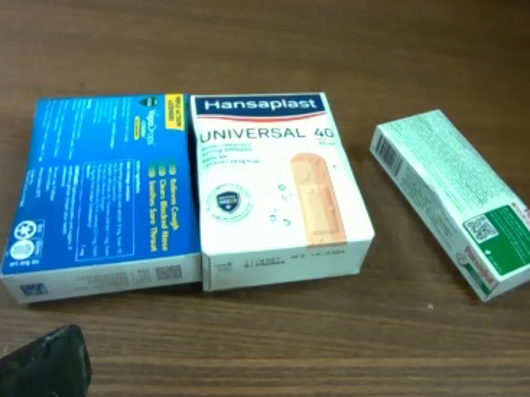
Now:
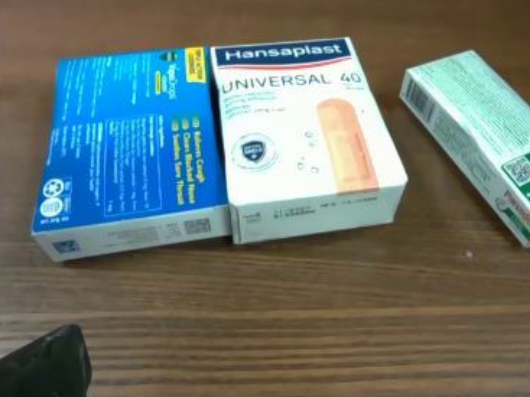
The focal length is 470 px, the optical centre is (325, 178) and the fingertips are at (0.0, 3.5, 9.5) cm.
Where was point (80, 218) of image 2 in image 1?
[50, 262]
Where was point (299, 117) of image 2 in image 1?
[273, 170]
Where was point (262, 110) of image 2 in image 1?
[238, 161]
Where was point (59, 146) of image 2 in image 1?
[34, 187]
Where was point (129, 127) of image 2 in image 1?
[106, 171]
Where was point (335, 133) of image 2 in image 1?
[307, 187]
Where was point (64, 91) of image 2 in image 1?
[42, 132]
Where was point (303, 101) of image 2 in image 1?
[278, 154]
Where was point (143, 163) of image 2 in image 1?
[119, 209]
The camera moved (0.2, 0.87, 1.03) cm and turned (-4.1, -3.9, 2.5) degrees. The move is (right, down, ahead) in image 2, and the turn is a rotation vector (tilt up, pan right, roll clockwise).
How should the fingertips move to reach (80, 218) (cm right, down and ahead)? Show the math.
Same point in image 1: (50, 262)
Lens distortion: small
With the camera's turn undone = (50, 262) rotated by (4.1, 3.9, -2.5) degrees = (97, 236)
Parallax in y = 236 - 218 = 18 px
Pixels from centre = 236 - 178 = 58 px
Depth = (focal length * move down - pixels from centre * move ahead) / parallax = (470 * 0.87 - 58 * 1.03) / 18 = (408.9 - 59.74) / 18 = 349.16 / 18 = 19.4 cm
Right of the camera = (x - centre x) * depth / focal length = (80 - 325) * 19.4 / 470 = -10.1 cm
Down from the camera = (y - centre y) * depth / focal length = (218 - 178) * 19.4 / 470 = 1.7 cm
From the fingertips = (right, down, depth) - fingertips = (-10.1, 1.7, 19.4) - (0.0, 3.5, 9.5) = (-10.1, -1.8, 9.9) cm
Between the fingers? no
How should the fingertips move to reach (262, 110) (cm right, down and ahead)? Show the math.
Same point in image 1: (238, 161)
Lens distortion: small
With the camera's turn undone = (238, 161) rotated by (4.1, 3.9, -2.5) degrees = (269, 131)
Parallax in y = 131 - 110 = 21 px
Pixels from centre = 131 - 178 = -47 px
Depth = (focal length * move down - pixels from centre * move ahead) / parallax = (470 * 0.87 - (-47) * 1.03) / 21 = (408.9 - (-48.41)) / 21 = 457.31 / 21 = 21.8 cm
Right of the camera = (x - centre x) * depth / focal length = (262 - 325) * 21.8 / 470 = -2.9 cm
Down from the camera = (y - centre y) * depth / focal length = (110 - 178) * 21.8 / 470 = -3.2 cm
From the fingertips = (right, down, depth) - fingertips = (-2.9, -3.2, 21.8) - (0.0, 3.5, 9.5) = (-2.9, -6.7, 12.3) cm
Between the fingers? no
